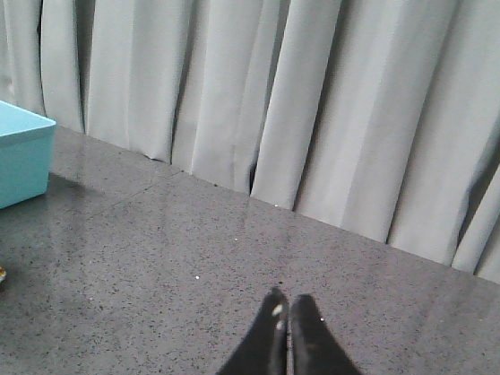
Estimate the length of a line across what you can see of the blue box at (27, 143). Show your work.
True size: about 11.6 cm
Endpoints: (27, 111), (27, 198)
Apparent size = 198 - 111 = 87 px
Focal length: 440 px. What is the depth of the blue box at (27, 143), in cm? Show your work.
Depth = focal length * true size / apparent size = 440 * 11.6 / 87 = 58.7 cm
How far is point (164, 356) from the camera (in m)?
0.407
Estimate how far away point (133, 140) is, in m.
0.805
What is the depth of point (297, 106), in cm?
67.8
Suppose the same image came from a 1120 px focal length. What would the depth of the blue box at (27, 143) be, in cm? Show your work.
Depth = focal length * true size / apparent size = 1120 * 11.6 / 87 = 149.3 cm
